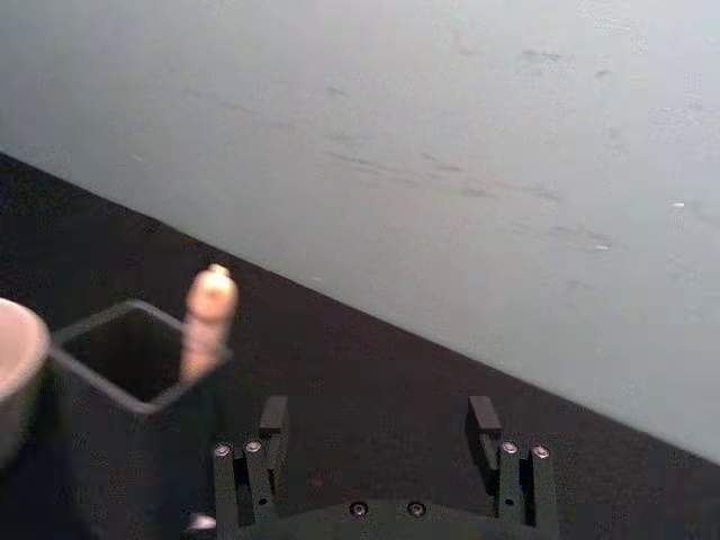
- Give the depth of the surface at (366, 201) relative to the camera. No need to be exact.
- 46 cm
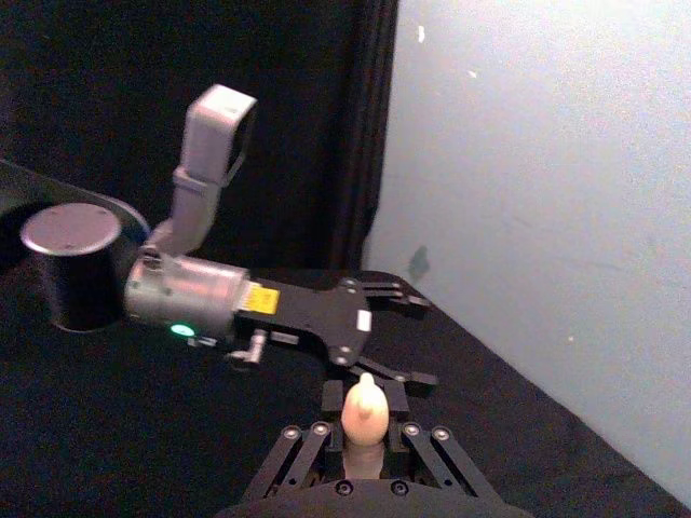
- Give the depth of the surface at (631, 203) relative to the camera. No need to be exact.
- 42 cm
